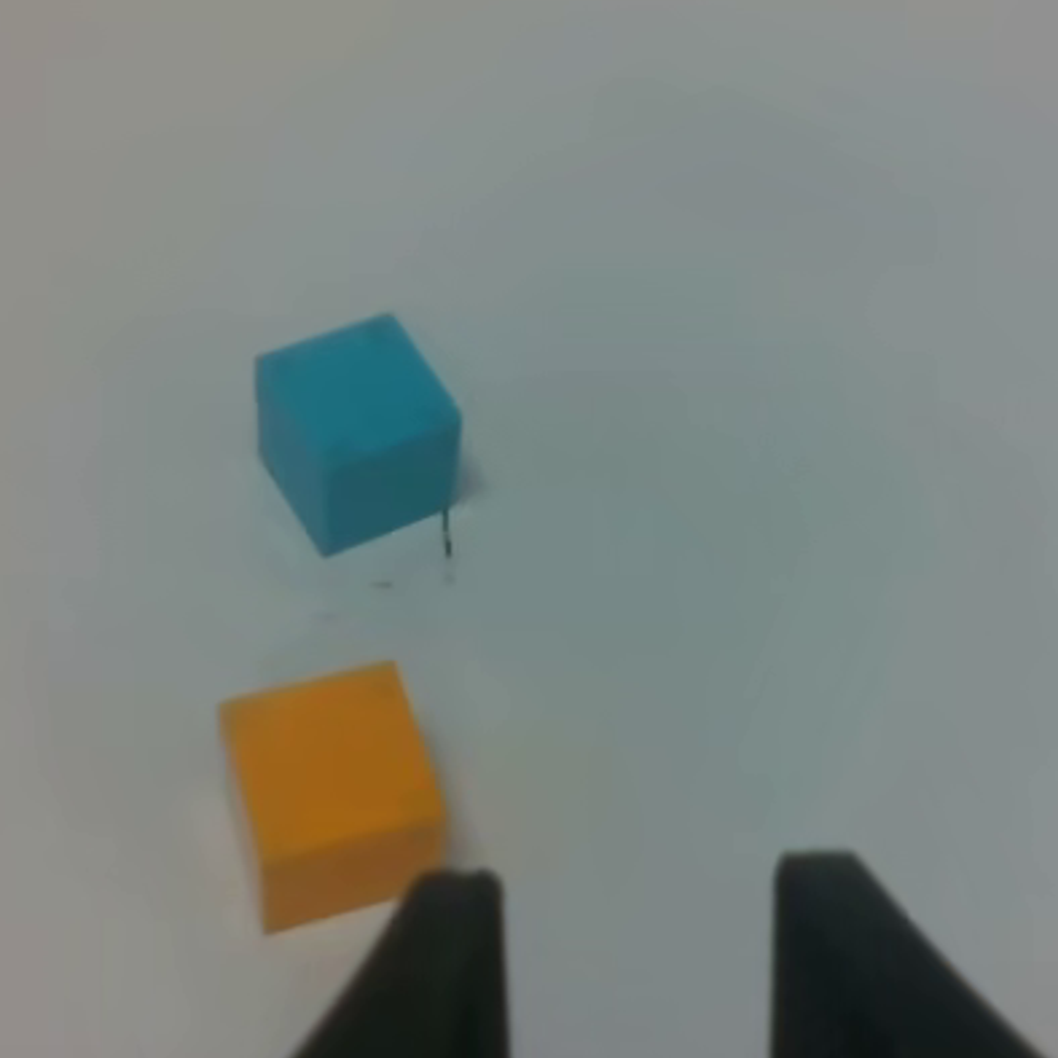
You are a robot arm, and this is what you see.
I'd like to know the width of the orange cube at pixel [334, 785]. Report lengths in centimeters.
4.1
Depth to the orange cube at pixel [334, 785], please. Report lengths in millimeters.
353
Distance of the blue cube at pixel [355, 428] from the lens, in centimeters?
41.1
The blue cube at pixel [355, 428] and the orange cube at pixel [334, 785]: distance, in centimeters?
10.1
